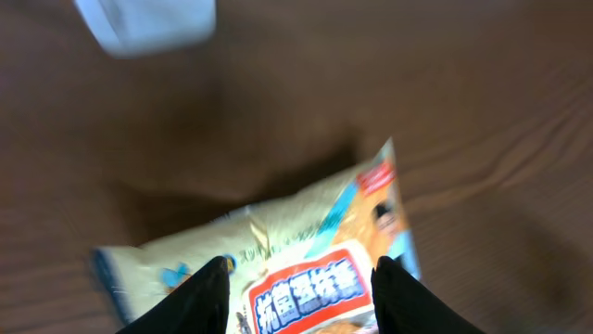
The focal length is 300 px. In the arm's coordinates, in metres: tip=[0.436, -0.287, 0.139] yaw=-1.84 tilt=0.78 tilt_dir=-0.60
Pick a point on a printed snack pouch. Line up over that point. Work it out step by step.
Printed snack pouch: at (343, 214)
Going straight down, the gripper lands at: (246, 262)
Offset right in the picture ~ 0.061 m
Offset up in the picture ~ 0.031 m
Picture right, in the arm's axes = (cos(yaw), sin(yaw)) = (cos(-1.84), sin(-1.84)) = (-0.266, -0.964)
Picture up, in the arm's axes = (-sin(yaw), cos(yaw)) = (0.964, -0.266)
Move = offset right * picture right + offset up * picture up = 0.061 * (-0.266, -0.964) + 0.031 * (0.964, -0.266) = (0.014, -0.067) m
Goal = tip + move = (0.436, -0.287) + (0.014, -0.067) = (0.450, -0.354) m
Length of the move = sqrt(0.014**2 + (-0.067)**2) = 0.068 m
Already lined up (within 0.02 m)? 0.068 >= 0.02, so no
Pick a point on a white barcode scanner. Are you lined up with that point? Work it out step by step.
White barcode scanner: at (139, 28)
Going straight down, the gripper lands at: (246, 262)
Offset right in the picture ~ -0.086 m
Offset up in the picture ~ 0.163 m
Picture right, in the arm's axes = (cos(yaw), sin(yaw)) = (cos(-1.84), sin(-1.84)) = (-0.266, -0.964)
Picture up, in the arm's axes = (-sin(yaw), cos(yaw)) = (0.964, -0.266)
Move = offset right * picture right + offset up * picture up = -0.086 * (-0.266, -0.964) + 0.163 * (0.964, -0.266) = (0.180, 0.040) m
Goal = tip + move = (0.436, -0.287) + (0.180, 0.040) = (0.616, -0.247) m
Length of the move = sqrt(0.180**2 + 0.040**2) = 0.184 m
Lined up (within 0.02 m)? 0.184 >= 0.02, so no
